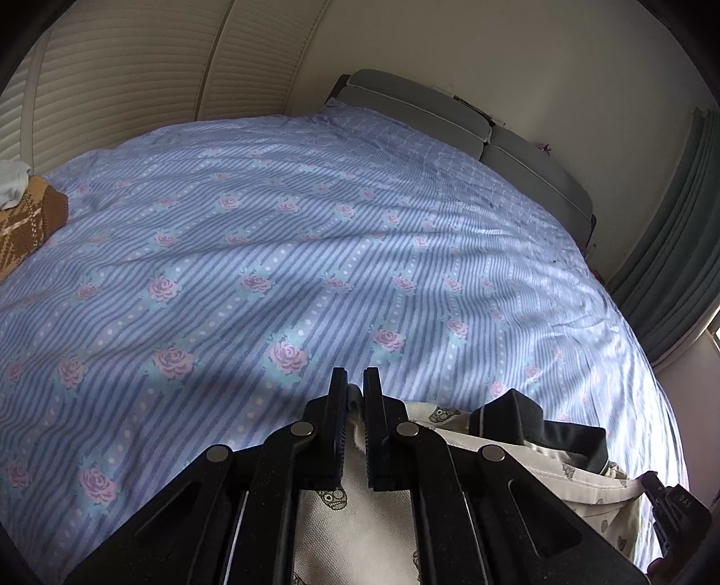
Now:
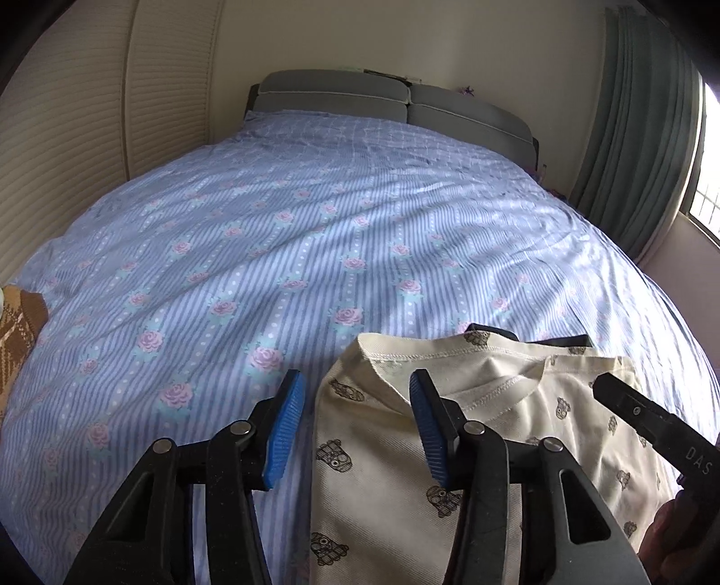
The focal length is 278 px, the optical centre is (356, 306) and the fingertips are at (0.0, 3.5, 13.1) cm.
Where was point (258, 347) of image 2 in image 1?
[282, 341]
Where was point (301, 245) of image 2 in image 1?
[357, 245]
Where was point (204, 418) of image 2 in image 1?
[196, 401]
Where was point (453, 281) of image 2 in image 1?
[498, 336]
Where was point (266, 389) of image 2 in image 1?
[278, 390]
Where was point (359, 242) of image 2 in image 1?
[415, 264]
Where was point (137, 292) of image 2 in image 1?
[167, 232]
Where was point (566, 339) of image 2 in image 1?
[582, 427]
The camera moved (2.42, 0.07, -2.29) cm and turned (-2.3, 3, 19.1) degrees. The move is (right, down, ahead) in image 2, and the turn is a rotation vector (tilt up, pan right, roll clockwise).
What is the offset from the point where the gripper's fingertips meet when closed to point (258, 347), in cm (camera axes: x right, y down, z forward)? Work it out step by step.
In image 1: (282, 341)
Lens distortion: too large to triangulate
Depth ~ 18.2 cm
Right of the camera ~ -6.8 cm
Down from the camera ~ 2.9 cm
Offset = (right, down, depth) - fingertips = (-6.8, 2.9, 18.2) - (0.0, 3.5, 13.1) = (-6.8, -0.6, 5.1) cm
Between the fingers? no
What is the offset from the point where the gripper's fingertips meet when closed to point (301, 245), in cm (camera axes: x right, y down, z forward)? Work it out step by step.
In image 1: (357, 245)
Lens distortion: too large to triangulate
Depth ~ 28.6 cm
Right of the camera ~ -5.8 cm
Down from the camera ~ -6.5 cm
Offset = (right, down, depth) - fingertips = (-5.8, -6.5, 28.6) - (0.0, 3.5, 13.1) = (-5.8, -10.0, 15.5) cm
Between the fingers? no
